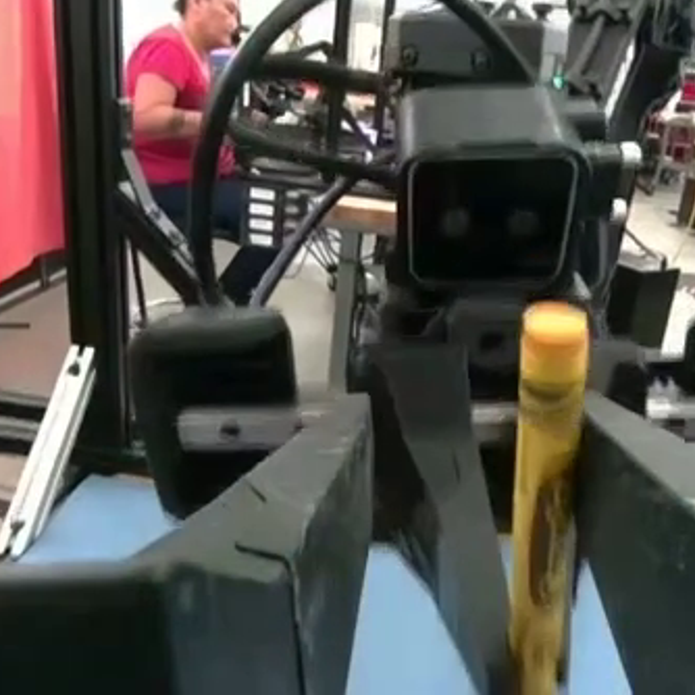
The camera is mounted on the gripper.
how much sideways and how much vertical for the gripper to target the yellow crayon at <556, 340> right 0.4 inches, up 0.9 inches
